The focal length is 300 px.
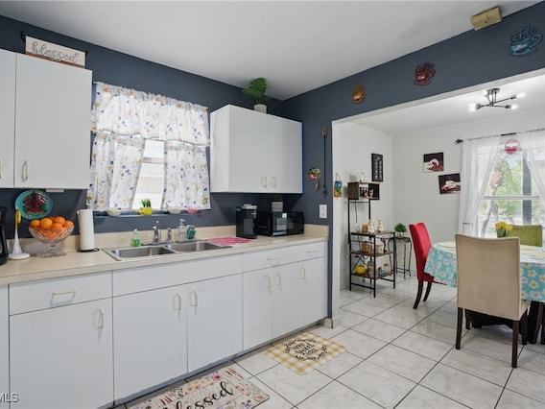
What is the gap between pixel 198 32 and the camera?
2.11 meters

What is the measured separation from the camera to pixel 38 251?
1999mm

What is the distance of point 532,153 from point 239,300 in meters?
4.44

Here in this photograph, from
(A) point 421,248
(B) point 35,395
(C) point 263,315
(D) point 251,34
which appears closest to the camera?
(B) point 35,395

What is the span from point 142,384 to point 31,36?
2.45m

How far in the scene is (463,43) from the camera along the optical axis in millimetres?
2231

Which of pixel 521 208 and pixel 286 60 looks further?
pixel 521 208

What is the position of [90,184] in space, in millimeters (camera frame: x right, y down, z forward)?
(-1395, -150, 2238)

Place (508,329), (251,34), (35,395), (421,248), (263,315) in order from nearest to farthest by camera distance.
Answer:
1. (35,395)
2. (251,34)
3. (263,315)
4. (508,329)
5. (421,248)

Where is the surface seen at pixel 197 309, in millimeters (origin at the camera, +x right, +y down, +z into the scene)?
(-538, 745, 2108)

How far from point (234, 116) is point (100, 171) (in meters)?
1.23

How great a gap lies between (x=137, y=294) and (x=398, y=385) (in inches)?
73.9

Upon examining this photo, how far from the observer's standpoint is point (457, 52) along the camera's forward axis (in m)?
2.26

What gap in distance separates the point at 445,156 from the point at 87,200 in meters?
5.08

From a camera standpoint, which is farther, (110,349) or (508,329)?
(508,329)

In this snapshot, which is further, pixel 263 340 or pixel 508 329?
pixel 508 329

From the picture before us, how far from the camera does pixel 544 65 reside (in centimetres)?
190

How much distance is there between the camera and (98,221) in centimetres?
229

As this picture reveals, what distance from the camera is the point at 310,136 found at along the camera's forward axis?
130 inches

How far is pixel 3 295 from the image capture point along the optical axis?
55.6 inches

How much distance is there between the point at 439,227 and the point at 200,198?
4.11 meters

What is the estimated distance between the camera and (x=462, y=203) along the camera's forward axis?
4778mm

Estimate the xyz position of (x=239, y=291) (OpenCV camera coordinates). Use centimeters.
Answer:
(-27, 68, 236)
